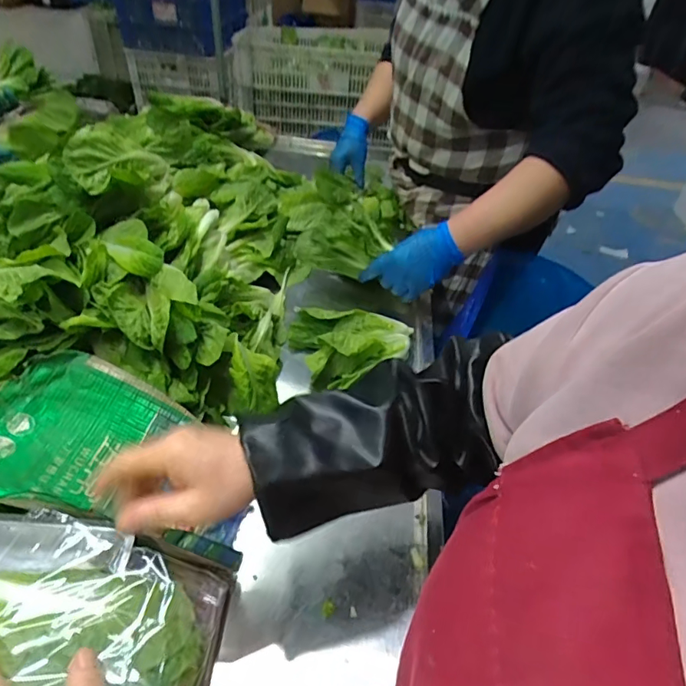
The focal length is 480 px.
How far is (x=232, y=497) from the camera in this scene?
0.340 meters

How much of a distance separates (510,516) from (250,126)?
43.77 inches

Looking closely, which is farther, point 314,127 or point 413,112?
point 314,127

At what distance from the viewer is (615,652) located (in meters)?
0.190

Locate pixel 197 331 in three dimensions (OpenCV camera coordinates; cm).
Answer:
(-16.7, -1.3, 55.5)

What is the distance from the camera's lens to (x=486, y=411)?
1.217ft

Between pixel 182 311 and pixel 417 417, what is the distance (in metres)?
0.316

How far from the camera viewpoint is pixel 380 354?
0.674m

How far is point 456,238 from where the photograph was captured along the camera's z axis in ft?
2.319

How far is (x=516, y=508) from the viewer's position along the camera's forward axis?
254 mm

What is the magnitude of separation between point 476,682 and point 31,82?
1293mm

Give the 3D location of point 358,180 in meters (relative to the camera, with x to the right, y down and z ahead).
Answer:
(0.034, -0.347, 1.032)

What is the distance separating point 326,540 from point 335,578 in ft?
0.136

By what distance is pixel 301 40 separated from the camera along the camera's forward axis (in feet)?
5.532

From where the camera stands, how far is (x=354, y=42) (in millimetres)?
1702

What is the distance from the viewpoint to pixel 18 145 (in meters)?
0.911

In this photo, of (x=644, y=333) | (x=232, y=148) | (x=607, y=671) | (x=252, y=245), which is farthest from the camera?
(x=232, y=148)

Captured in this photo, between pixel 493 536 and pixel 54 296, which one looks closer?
pixel 493 536

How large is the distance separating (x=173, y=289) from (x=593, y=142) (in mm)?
586

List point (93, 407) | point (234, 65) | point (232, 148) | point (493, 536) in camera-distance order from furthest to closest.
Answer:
point (234, 65) → point (232, 148) → point (93, 407) → point (493, 536)

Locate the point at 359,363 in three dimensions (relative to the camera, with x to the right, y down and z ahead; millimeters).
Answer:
(23, 28, 666)

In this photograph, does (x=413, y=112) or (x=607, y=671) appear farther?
(x=413, y=112)

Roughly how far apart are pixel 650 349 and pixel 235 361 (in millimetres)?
432
